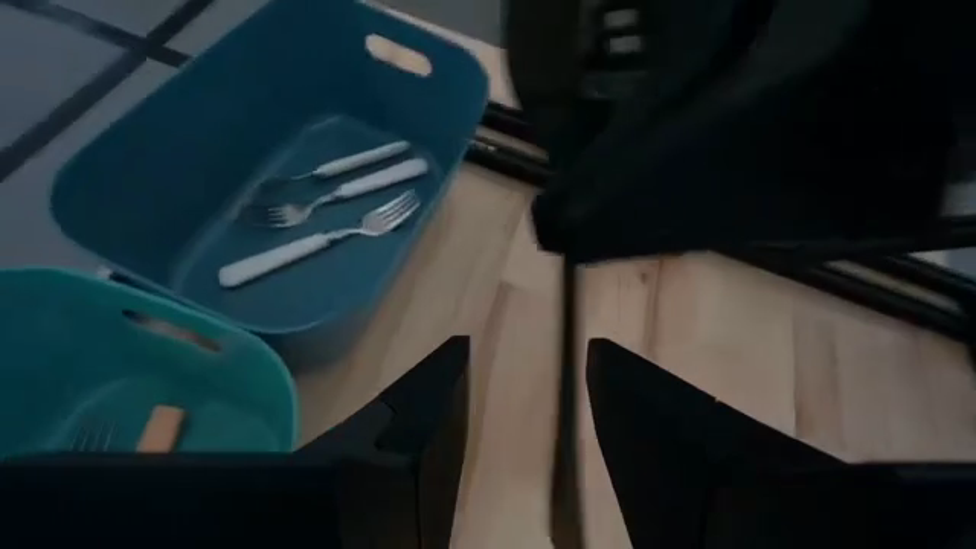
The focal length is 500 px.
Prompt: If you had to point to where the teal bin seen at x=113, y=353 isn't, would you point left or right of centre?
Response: right

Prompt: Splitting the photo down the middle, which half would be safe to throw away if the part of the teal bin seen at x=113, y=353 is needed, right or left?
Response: right

